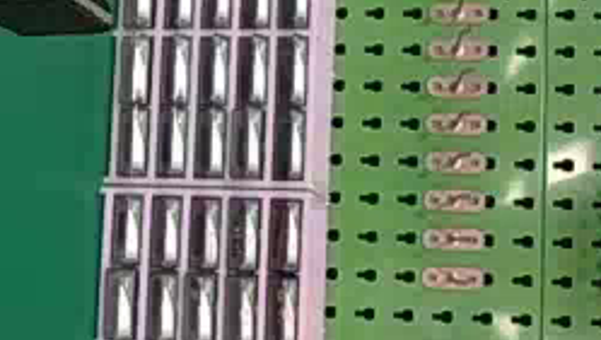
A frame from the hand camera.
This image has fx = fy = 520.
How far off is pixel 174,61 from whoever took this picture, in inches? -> Somewhere near 23 in.
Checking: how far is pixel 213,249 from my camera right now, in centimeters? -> Depth: 54 cm.
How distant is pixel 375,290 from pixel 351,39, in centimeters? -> The distance is about 33 cm.
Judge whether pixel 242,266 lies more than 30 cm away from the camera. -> yep
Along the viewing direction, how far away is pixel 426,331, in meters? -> The camera is 0.64 m from pixel 426,331.
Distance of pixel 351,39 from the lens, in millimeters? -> Pixel 351,39 sits about 710 mm away.
